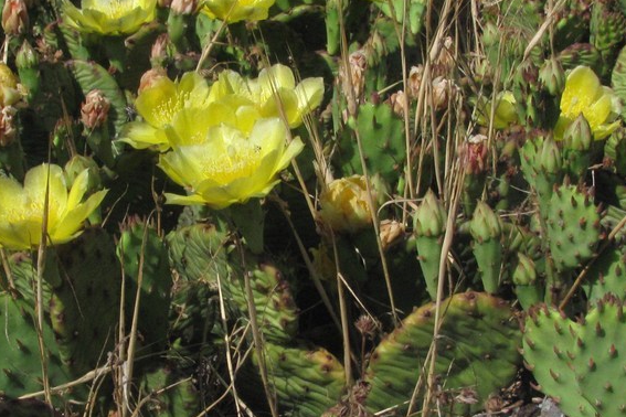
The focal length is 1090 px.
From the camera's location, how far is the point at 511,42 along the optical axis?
240 cm

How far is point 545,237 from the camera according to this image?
1.83 m

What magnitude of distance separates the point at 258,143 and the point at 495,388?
53 centimetres

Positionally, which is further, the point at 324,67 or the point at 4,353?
the point at 324,67

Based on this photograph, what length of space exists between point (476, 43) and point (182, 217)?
3.66ft

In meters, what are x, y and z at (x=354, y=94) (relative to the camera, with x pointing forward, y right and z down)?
(1.99, 0.07, -0.20)

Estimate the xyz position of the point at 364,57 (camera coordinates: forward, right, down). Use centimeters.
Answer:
(206, 9, -28)

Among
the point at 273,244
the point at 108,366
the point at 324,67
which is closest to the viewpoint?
the point at 108,366

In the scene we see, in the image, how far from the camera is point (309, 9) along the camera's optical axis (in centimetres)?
231

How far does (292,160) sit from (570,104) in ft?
2.87

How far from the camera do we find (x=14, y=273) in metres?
1.55

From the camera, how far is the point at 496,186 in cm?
210

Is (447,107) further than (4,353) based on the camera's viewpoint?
Yes

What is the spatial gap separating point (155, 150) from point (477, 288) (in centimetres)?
60

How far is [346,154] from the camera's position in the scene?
199 centimetres

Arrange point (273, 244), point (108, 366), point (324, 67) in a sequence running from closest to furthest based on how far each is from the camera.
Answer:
point (108, 366)
point (273, 244)
point (324, 67)

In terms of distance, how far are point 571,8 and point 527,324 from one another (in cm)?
123

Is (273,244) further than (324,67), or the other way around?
(324,67)

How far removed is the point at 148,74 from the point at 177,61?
0.23 meters

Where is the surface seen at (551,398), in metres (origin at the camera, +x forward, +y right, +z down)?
(1.69, 0.36, 0.29)

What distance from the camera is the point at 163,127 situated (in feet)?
5.55

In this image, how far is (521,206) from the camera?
6.77ft

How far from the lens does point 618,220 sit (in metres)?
1.99
